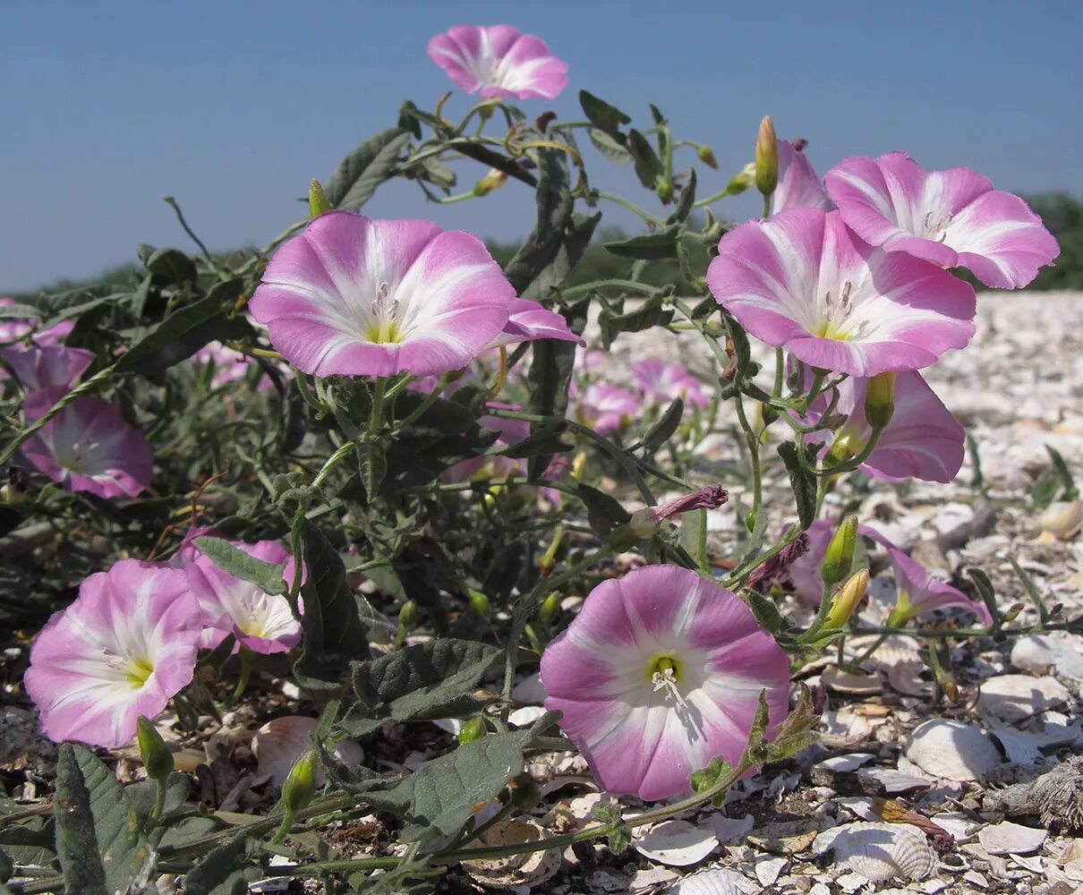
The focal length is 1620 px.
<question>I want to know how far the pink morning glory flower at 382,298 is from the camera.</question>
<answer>6.6 inches.</answer>
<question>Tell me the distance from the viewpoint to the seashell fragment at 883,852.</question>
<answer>6.7 inches.</answer>
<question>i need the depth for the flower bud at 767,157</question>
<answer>7.4 inches.</answer>
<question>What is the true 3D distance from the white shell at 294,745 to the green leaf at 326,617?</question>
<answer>0.8 inches.</answer>
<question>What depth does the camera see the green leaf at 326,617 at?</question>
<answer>7.0 inches.</answer>
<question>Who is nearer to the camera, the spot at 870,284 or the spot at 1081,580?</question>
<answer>The spot at 870,284.</answer>
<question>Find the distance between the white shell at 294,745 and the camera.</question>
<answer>7.4 inches.</answer>
